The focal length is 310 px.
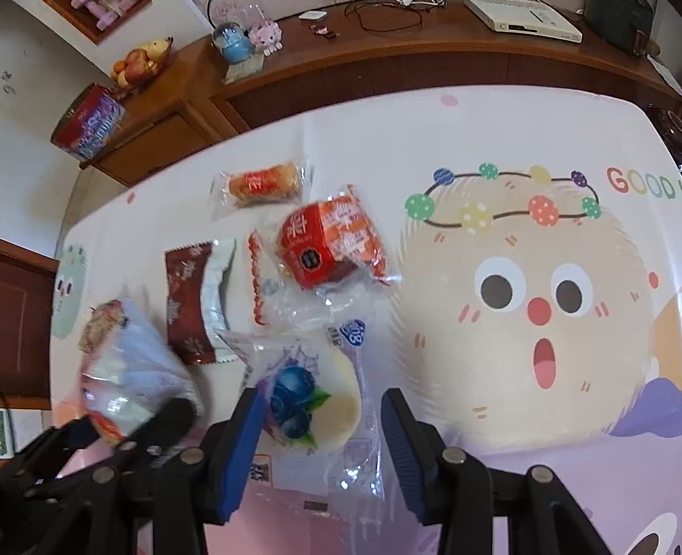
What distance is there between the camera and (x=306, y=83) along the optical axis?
0.787 meters

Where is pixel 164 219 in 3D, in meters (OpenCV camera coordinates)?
(-0.145, -0.052, 0.227)

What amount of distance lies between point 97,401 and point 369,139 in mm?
224

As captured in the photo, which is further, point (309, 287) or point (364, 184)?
point (364, 184)

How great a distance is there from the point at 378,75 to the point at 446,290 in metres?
0.849

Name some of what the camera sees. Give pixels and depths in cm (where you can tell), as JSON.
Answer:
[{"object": "clear blueberry cake packet", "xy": [315, 397]}, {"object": "dark red packet", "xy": [191, 299], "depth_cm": 17.5}, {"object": "wooden sideboard", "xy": [371, 66], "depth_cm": 72.8}, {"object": "red boxed snack", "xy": [335, 243], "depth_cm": 14.6}, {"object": "small cake packet", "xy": [264, 183], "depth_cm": 18.5}, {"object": "white box", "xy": [518, 20]}]

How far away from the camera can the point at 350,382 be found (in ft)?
0.422

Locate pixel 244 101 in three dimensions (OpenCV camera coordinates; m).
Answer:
(-0.286, -0.559, 0.829)

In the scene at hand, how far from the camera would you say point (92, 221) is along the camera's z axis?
271 millimetres

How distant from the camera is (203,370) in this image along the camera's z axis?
7.04 inches

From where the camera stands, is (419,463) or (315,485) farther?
(315,485)

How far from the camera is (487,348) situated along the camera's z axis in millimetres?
142

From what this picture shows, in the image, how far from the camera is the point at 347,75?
2.498 ft

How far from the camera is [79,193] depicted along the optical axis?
1.513 m

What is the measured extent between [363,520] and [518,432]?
0.094 meters

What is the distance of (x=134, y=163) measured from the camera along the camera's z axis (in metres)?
0.831

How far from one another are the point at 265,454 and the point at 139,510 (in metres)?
0.070

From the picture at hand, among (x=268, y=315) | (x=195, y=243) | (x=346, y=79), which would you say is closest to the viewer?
(x=268, y=315)
